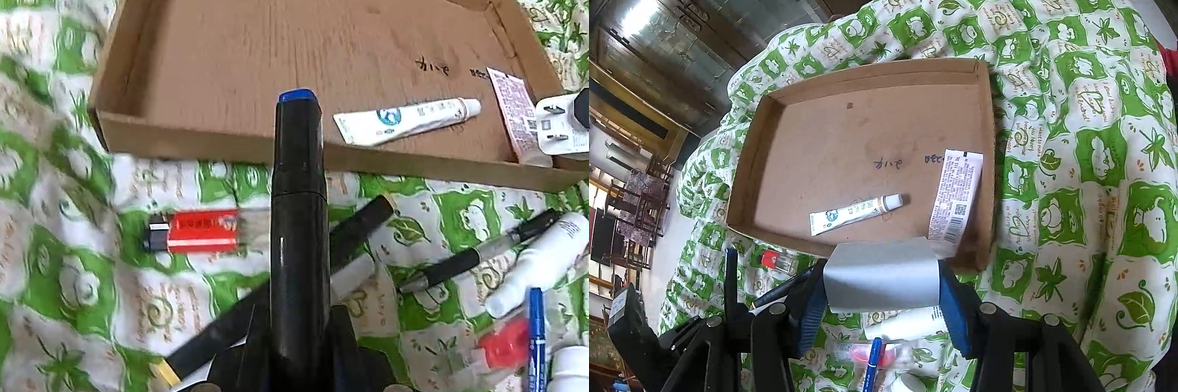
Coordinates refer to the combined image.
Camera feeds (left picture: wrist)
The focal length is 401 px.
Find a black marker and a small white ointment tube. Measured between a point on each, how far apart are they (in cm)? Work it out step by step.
Black marker: pixel (301, 257), depth ≈ 10.3 cm
Small white ointment tube: pixel (404, 119), depth ≈ 22.4 cm
Gap in the image plane ≈ 9.0 cm
Depth gap = 22.4 - 10.3 = 12.1 cm
Distance = √(gap in the image plane² + depth gap²) = √(9.0² + 12.1²) = 15.1 cm
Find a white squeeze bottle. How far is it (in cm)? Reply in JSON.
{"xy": [542, 264], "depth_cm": 19.8}
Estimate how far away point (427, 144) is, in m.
0.23
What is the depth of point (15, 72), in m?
0.18
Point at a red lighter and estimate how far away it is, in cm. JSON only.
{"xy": [199, 233], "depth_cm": 18.7}
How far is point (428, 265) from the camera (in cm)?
21.0
